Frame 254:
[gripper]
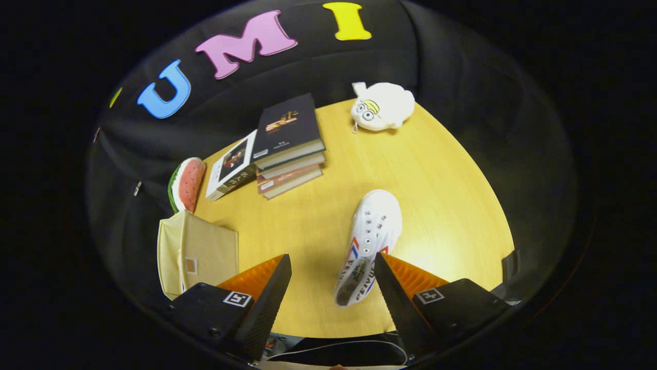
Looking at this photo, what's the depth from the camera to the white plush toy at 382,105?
381 mm.

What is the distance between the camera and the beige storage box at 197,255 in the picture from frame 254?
237 mm.

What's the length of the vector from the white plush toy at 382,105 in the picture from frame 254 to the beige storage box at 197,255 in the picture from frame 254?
599 mm.

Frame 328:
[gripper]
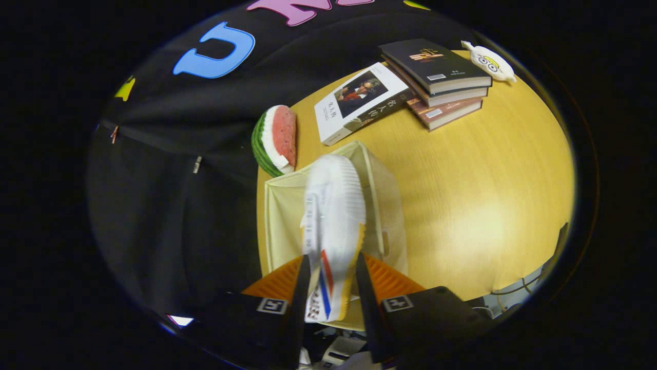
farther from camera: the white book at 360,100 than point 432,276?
Yes.

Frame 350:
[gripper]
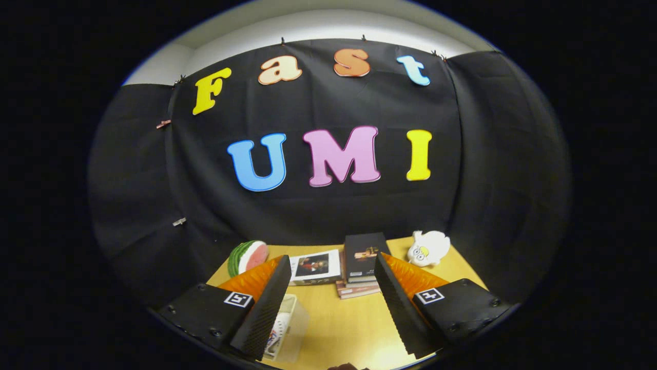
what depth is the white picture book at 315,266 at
612 mm.

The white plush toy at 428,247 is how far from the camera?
584 mm.

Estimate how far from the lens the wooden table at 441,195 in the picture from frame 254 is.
309 mm.

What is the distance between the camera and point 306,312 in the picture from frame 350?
388 mm.

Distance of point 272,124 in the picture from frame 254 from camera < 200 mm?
No.

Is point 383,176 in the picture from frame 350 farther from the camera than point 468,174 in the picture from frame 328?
Yes.

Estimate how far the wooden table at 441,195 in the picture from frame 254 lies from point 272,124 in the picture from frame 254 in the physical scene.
469 mm.

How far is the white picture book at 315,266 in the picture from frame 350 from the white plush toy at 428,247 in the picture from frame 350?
477 mm.

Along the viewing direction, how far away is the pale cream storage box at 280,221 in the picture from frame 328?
304 mm.

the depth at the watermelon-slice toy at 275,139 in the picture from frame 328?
453 mm.

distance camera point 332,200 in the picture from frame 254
380 mm.

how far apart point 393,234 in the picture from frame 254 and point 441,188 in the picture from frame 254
173 mm.

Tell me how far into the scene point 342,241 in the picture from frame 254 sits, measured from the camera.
327 mm.

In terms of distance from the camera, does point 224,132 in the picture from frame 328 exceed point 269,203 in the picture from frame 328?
Yes.

